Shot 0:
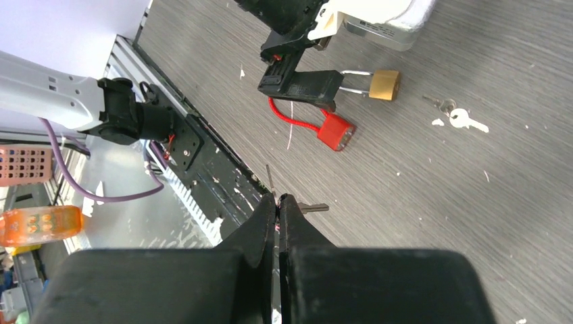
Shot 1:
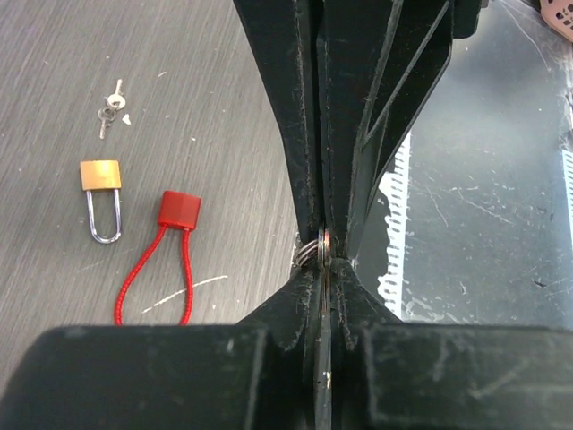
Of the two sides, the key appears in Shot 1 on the left.
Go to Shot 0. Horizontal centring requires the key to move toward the left.
